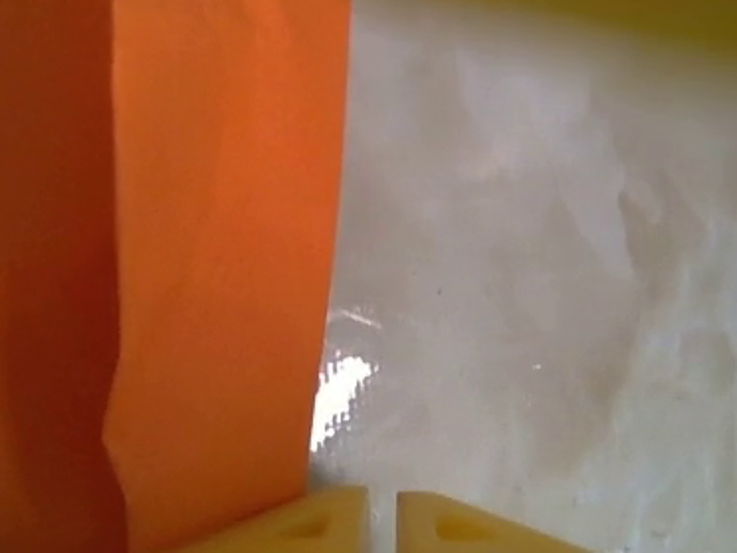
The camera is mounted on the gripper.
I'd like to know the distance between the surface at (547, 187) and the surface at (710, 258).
4 cm
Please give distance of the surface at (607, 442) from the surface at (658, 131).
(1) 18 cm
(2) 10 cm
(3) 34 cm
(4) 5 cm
4
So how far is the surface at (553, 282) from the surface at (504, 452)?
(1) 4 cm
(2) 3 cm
2
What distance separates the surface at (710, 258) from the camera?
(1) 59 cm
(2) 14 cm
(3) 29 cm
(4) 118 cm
2
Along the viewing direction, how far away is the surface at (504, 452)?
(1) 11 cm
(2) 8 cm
1
